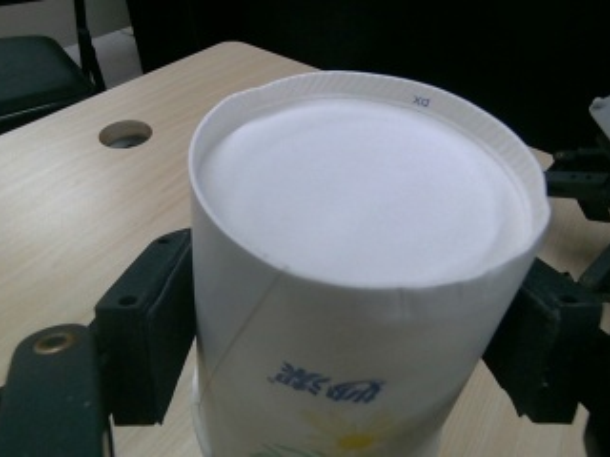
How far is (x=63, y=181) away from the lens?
33.6 cm

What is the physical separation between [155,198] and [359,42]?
2.695 ft

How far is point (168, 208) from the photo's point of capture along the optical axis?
0.33 m

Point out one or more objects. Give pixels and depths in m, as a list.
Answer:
- cup [361, 191]: 0.068 m

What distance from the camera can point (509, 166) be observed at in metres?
0.07

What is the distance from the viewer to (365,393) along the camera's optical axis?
6.4cm

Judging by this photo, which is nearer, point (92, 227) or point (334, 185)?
point (334, 185)

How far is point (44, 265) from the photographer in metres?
0.28

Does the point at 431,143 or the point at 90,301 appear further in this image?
the point at 90,301

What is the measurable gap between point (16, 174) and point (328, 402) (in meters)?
0.38

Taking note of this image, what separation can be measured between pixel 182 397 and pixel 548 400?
7.73 inches

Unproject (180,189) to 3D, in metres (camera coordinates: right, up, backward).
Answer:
(-0.105, 0.033, -0.342)

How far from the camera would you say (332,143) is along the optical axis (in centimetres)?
7.6

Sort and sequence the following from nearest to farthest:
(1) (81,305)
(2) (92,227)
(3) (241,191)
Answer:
(3) (241,191), (1) (81,305), (2) (92,227)

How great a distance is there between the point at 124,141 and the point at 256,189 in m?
0.38

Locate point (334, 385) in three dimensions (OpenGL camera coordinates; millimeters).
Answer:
(4, -24, -63)

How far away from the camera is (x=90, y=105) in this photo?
420 mm

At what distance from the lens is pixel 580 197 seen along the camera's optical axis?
301 millimetres
